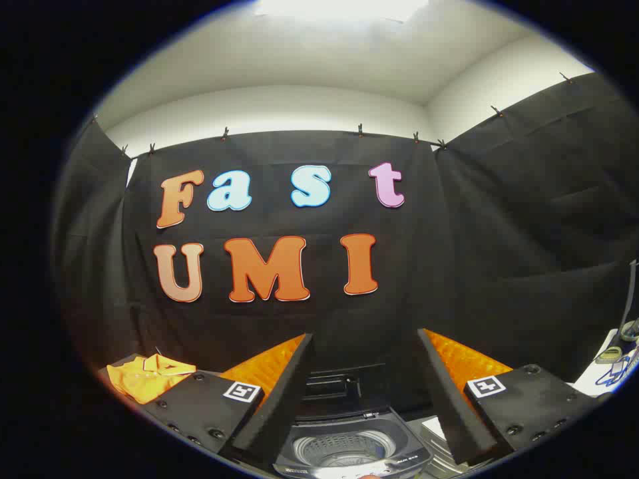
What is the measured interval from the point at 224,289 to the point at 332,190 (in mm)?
742

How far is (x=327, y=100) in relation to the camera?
4.917ft

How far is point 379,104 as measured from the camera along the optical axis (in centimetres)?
159.1

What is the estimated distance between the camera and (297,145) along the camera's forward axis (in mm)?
1062

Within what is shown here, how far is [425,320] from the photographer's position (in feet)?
3.117

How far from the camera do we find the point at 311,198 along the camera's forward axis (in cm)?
101.1

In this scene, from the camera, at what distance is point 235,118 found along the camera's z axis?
51.90 inches

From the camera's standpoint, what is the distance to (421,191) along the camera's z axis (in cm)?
110.9

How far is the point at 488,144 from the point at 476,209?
47.2cm

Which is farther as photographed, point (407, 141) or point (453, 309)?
point (407, 141)

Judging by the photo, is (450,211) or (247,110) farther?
(247,110)

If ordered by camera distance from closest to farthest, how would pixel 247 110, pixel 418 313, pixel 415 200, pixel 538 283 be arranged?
pixel 538 283
pixel 418 313
pixel 415 200
pixel 247 110

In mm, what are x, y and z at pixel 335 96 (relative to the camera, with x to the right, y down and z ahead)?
(49, -1486, 1527)

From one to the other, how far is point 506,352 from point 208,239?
1.593m

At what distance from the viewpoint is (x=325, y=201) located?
1018 millimetres

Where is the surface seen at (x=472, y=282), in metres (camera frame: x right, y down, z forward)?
(0.798, 0.266, 0.901)

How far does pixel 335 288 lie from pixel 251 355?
0.577m

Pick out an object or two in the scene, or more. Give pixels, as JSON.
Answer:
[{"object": "washing machine", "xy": [352, 446]}]
